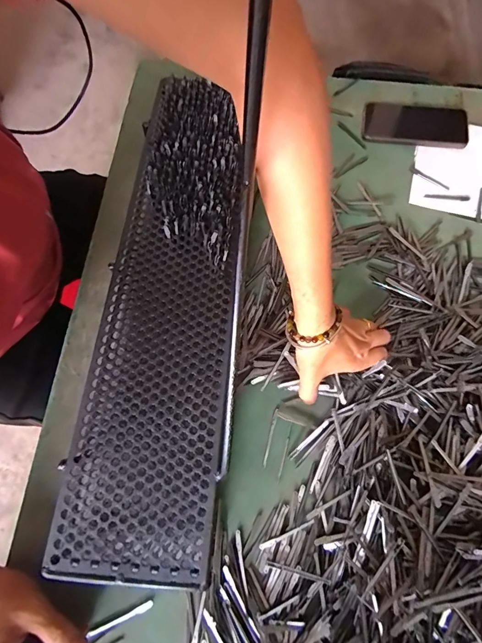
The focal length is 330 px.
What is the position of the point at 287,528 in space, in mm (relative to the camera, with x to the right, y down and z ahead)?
(51, 226, 357)

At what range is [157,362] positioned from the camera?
346mm

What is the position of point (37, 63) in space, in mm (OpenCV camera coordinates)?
(-857, -1088, 1381)

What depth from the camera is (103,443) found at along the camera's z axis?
1.048ft

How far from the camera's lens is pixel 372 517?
1.088 feet

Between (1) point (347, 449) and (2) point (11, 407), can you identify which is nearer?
(1) point (347, 449)

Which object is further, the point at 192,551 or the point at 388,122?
the point at 388,122

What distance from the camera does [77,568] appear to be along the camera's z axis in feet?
0.94

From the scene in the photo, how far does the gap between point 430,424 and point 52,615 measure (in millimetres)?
428

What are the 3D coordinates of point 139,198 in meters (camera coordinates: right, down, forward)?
(-0.128, -0.155, 0.413)

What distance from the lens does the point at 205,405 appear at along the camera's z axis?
0.33 meters

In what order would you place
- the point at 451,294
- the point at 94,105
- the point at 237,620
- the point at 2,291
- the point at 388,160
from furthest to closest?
the point at 94,105, the point at 388,160, the point at 451,294, the point at 237,620, the point at 2,291

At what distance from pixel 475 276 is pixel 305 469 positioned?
35.8 cm

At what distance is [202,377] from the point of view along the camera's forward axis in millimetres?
341

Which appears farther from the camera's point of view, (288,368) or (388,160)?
(388,160)

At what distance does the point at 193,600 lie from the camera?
0.34 meters

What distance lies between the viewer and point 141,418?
1.079 ft

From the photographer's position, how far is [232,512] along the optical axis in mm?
360

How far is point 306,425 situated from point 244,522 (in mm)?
124

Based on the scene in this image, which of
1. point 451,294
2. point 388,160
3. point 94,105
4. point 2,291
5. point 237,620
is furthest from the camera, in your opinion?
point 94,105

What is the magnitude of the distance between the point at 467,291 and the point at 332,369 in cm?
25.4

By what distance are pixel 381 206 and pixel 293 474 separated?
0.40 meters

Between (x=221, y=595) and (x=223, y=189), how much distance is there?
44.3 centimetres
